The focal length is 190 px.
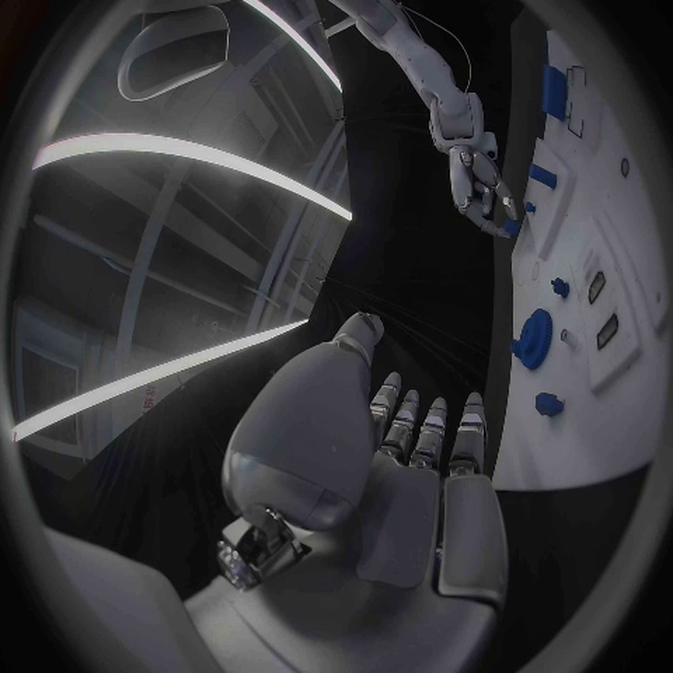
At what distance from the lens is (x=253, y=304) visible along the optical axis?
243.5cm

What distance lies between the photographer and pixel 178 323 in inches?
70.40

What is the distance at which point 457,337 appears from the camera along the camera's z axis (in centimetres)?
103.9

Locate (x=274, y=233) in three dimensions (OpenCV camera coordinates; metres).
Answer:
(-0.929, -1.178, 2.472)

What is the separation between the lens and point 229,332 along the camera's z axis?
228.9 centimetres

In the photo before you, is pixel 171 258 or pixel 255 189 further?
pixel 255 189

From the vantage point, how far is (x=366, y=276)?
143.0 cm

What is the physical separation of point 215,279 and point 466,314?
247.3 centimetres

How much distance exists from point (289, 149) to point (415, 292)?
2.454 m

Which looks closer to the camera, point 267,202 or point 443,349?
point 443,349

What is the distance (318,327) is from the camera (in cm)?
144.0

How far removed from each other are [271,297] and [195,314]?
1005mm

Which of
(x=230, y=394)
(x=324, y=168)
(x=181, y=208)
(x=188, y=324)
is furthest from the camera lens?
(x=324, y=168)

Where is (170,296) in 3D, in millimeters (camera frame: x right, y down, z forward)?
(-1886, -367, 1625)

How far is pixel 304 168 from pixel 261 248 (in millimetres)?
1221

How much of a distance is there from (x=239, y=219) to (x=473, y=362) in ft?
8.579

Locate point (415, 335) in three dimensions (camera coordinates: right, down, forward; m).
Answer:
(0.445, -0.009, 1.079)

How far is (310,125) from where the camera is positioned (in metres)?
2.245

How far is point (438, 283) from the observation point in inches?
44.33

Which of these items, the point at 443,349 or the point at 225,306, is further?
the point at 225,306

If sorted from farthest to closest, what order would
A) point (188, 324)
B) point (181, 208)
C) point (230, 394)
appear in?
1. point (188, 324)
2. point (181, 208)
3. point (230, 394)

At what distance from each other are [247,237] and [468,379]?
2.582 metres

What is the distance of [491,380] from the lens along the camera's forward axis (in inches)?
10.95
